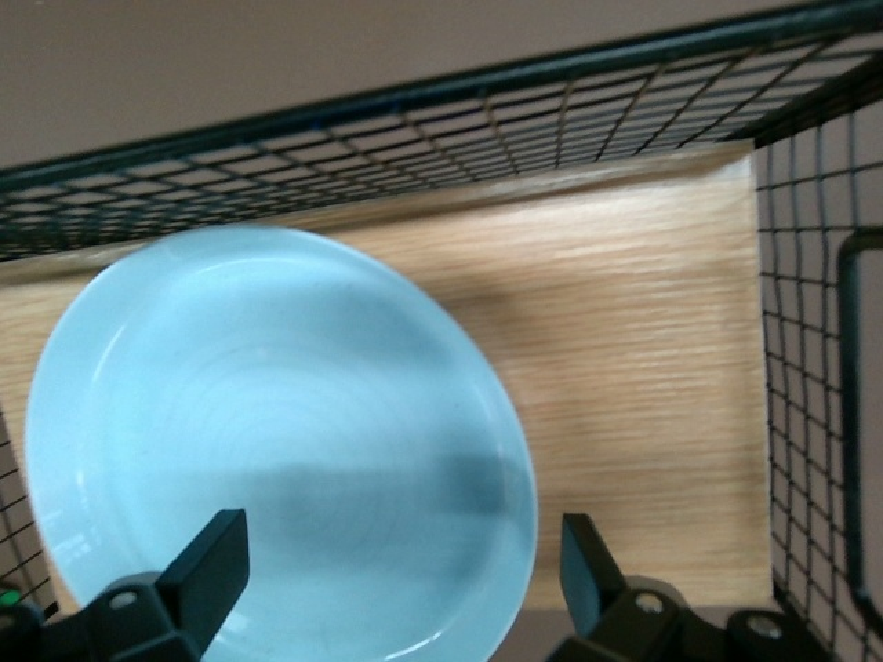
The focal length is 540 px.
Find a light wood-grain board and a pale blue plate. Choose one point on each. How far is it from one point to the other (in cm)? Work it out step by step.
Light wood-grain board: at (602, 282), depth: about 17.0 cm
Pale blue plate: at (262, 371), depth: about 19.0 cm
Gap in the image plane: about 11.9 cm
Depth gap = 19.0 - 17.0 = 2.0 cm
Distance = sqrt(gap in the image plane^2 + depth gap^2) = sqrt(11.9^2 + 2.0^2) = 12.1 cm
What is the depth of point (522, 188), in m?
0.169
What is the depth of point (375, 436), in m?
0.188
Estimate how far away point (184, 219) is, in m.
0.167
